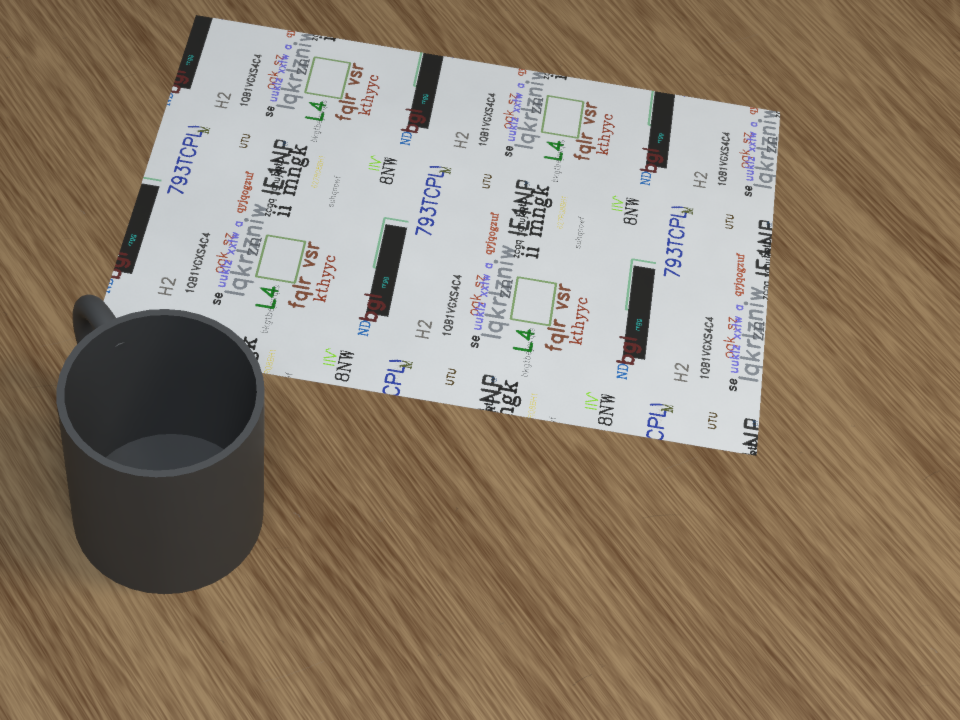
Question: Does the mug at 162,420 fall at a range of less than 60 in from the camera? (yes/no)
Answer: yes

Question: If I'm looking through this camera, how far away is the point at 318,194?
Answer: I'd say 37.4 in.

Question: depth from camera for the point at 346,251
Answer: I'd estimate 36.6 in.

